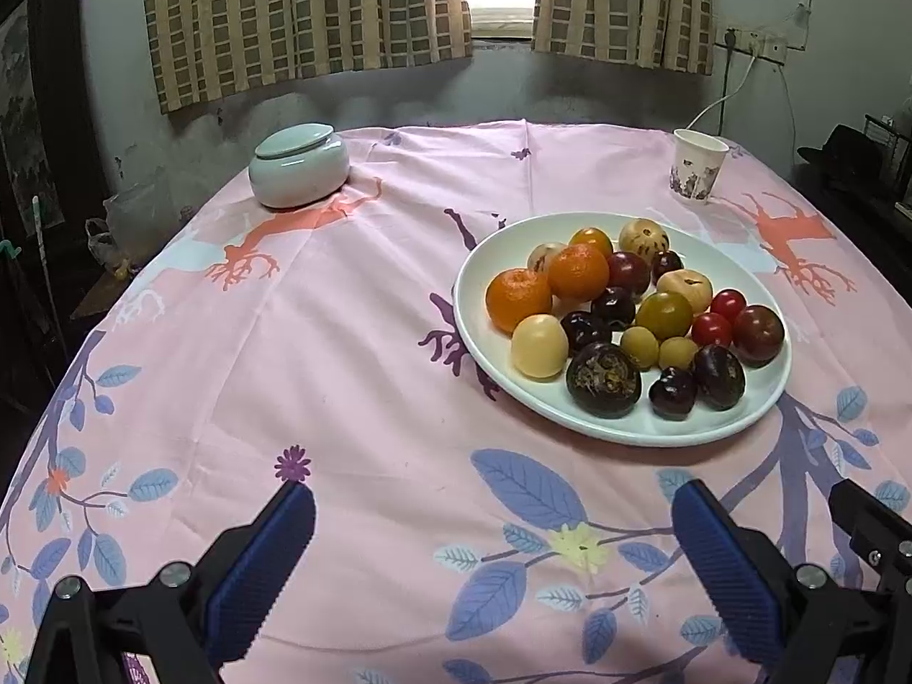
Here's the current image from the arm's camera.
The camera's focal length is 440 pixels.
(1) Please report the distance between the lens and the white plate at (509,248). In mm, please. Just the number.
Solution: 369
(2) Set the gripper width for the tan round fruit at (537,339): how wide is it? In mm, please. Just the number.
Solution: 36
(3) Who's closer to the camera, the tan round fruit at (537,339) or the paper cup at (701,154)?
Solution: tan round fruit
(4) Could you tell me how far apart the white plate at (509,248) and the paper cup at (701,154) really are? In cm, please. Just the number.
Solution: 28.3
